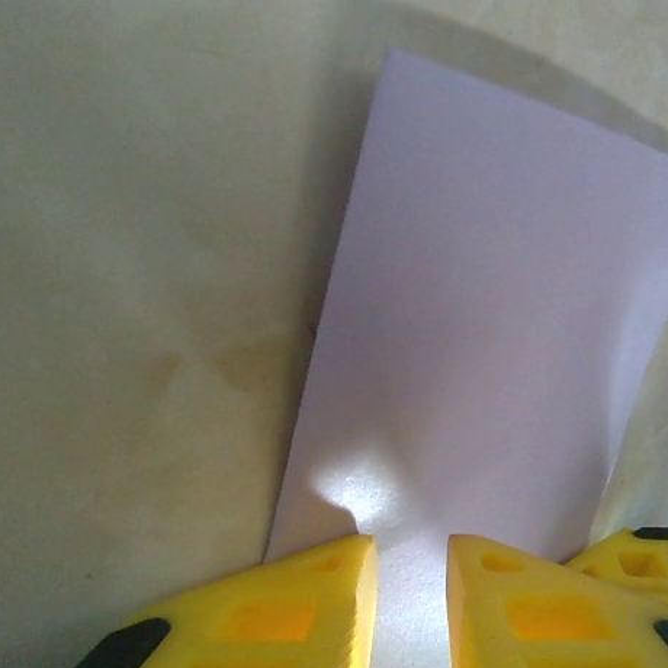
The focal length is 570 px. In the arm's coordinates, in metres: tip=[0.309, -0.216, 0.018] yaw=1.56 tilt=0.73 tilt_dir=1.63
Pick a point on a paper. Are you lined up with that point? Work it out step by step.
Paper: at (522, 243)
Where the gripper would land, going straight down: (389, 545)
Offset right in the image ~ 0.026 m
Offset up in the image ~ 0.048 m
Image right, in the arm's axes = (cos(yaw), sin(yaw)) = (cos(1.56), sin(1.56)) = (0.011, 1.000)
Image up, in the arm's axes = (-sin(yaw), cos(yaw)) = (-1.000, 0.011)
Move = offset right * image right + offset up * image up = 0.026 * (0.011, 1.000) + 0.048 * (-1.000, 0.011) = (-0.048, 0.027) m
Target = tip + move = (0.309, -0.216) + (-0.048, 0.027) = (0.261, -0.189) m
Distance to move = sqrt((-0.048)**2 + 0.027**2) = 0.055 m
Lined up (within 0.02 m)? 0.055 >= 0.02, so no
